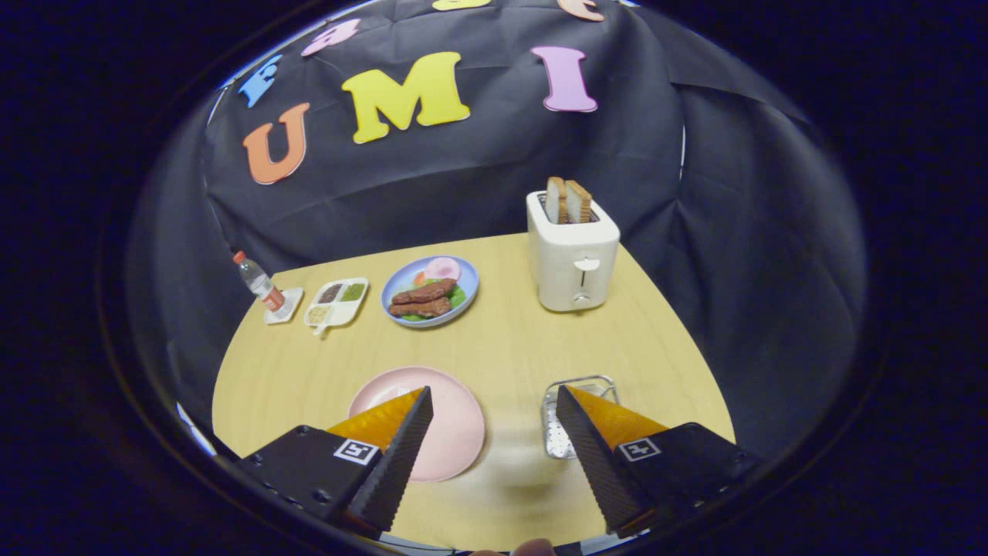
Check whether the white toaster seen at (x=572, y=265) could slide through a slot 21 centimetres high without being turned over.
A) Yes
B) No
A

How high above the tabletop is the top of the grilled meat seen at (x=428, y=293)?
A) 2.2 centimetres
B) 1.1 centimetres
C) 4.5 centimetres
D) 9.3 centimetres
C

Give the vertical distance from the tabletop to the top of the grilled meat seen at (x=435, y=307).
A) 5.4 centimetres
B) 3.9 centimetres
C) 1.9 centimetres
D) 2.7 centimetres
B

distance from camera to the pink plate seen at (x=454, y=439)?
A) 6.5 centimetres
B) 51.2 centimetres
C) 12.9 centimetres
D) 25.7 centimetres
D

